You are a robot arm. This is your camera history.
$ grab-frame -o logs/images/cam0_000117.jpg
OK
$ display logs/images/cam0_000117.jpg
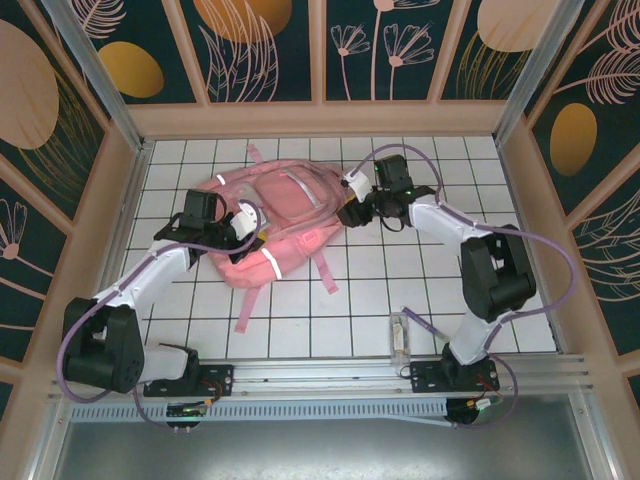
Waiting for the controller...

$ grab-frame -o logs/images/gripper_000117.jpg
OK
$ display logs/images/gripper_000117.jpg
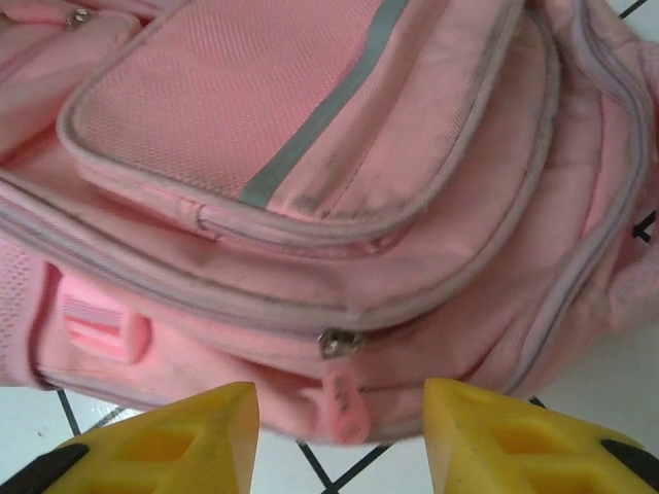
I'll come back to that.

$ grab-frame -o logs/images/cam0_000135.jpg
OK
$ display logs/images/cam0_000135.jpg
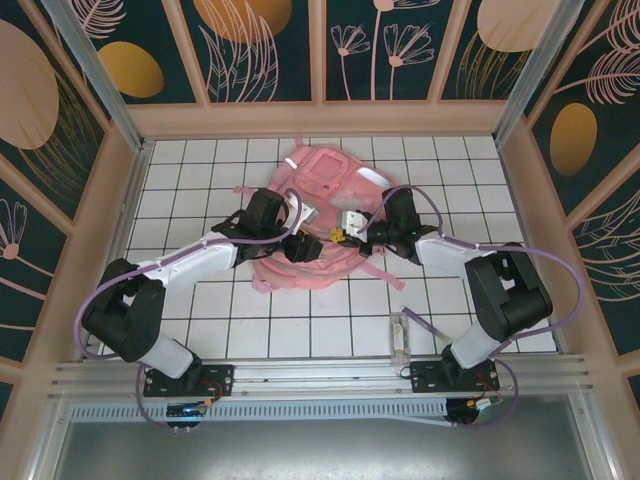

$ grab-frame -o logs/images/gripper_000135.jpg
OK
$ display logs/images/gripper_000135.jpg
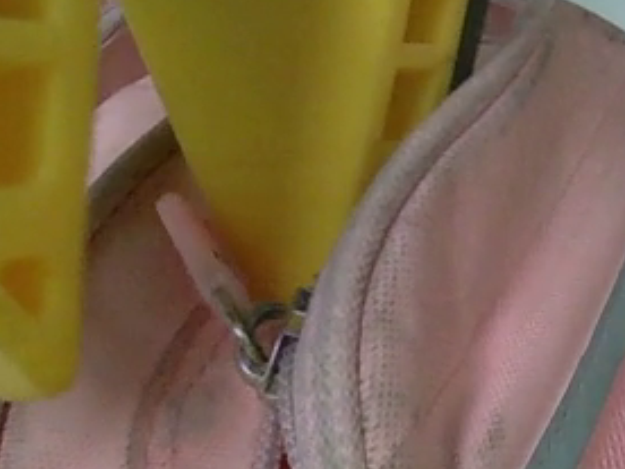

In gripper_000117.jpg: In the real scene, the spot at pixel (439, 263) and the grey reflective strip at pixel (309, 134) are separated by 6.2 centimetres, point to point.
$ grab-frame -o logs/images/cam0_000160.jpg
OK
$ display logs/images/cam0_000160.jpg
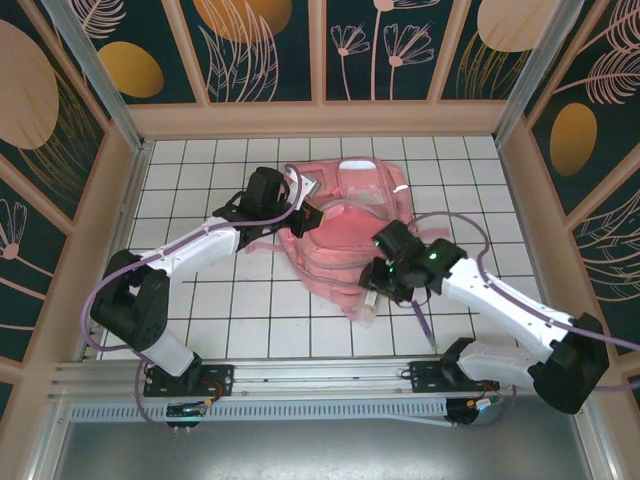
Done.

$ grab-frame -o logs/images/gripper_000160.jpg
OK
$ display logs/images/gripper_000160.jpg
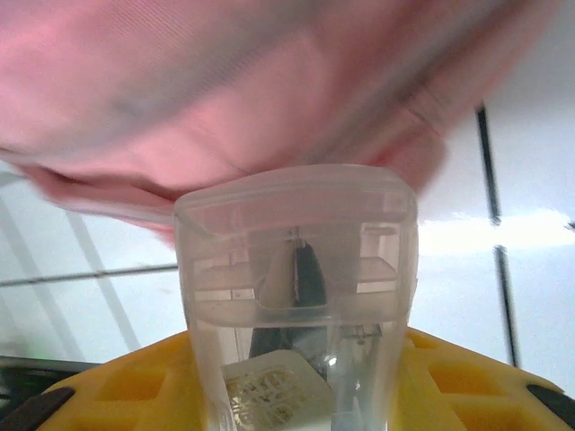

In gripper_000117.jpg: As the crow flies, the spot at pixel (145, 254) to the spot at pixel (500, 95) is 15.1 centimetres.
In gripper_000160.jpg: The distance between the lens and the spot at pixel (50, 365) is 40.1 centimetres.
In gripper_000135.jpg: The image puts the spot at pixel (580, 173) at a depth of 15.5 centimetres.
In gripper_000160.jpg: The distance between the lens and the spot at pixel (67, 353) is 37.6 centimetres.
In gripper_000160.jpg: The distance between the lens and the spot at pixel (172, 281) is 27.2 centimetres.
